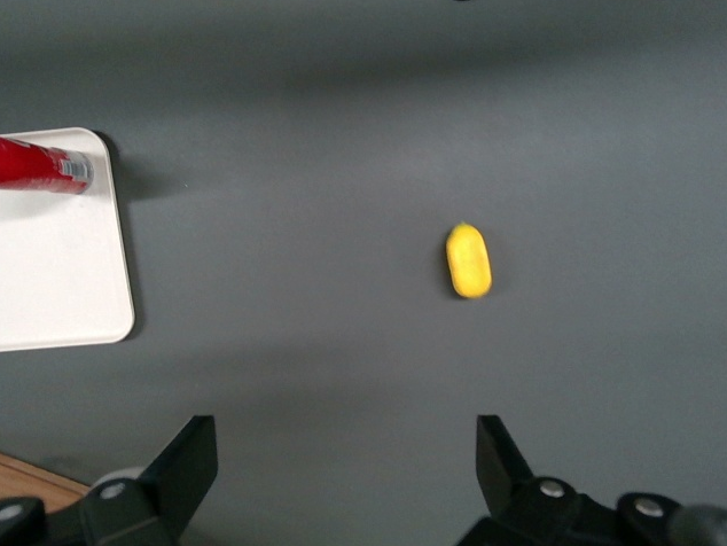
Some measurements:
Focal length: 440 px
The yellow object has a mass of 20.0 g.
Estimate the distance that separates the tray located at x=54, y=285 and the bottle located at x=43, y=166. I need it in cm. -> 17.8
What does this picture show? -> It shows a grey surface viewed past a black gripper, with a small yellow object lying in the open and a white tray holding a red item at the left.
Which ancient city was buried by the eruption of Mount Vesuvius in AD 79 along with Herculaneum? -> Pompeii
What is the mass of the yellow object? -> The yellow object has a mass of 20.0 g.
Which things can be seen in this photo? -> A red can-like item on a white tray, a yellow object, a piece of wood and black gripper fingers can be seen.
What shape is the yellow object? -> Oblong with rounded ends
